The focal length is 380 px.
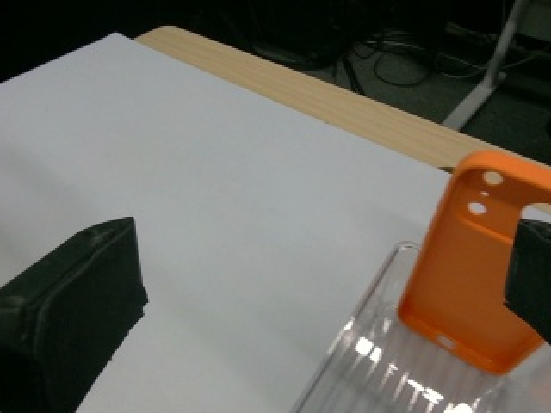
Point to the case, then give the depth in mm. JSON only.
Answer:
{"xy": [467, 276], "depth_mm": 201}

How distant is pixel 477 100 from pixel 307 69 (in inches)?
28.45

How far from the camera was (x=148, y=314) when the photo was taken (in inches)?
11.15

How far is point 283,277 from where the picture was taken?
0.296m

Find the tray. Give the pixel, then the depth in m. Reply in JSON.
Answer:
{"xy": [372, 369], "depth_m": 0.246}

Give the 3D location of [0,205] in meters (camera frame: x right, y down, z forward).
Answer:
(-0.263, -0.001, 0.365)

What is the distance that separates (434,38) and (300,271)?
1574mm

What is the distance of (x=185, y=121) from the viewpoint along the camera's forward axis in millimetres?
436

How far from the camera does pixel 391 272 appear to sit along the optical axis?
212mm

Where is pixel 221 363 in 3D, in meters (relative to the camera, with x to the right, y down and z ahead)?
(-0.037, 0.108, 0.256)

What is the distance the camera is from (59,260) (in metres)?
0.066

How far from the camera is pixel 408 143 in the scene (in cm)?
42.1

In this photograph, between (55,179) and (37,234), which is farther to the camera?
(55,179)

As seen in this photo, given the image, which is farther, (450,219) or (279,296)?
(279,296)

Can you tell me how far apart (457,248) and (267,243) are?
0.534 feet

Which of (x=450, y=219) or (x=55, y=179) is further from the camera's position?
(x=55, y=179)

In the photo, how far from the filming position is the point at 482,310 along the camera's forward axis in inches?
8.29

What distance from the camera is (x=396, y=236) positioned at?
0.315m

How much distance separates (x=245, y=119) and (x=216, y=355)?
0.266 meters
